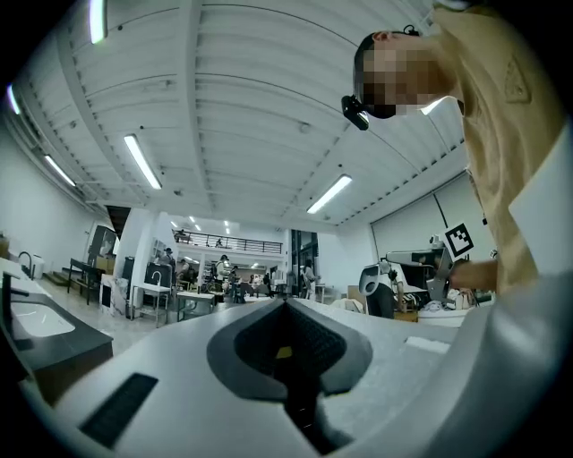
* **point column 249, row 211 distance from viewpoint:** 3.66m
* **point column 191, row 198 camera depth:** 2.90m
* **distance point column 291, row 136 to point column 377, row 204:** 2.77m
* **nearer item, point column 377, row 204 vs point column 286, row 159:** Point column 286, row 159
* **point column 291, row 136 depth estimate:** 1.67m
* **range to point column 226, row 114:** 1.31m
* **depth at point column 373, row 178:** 2.35m
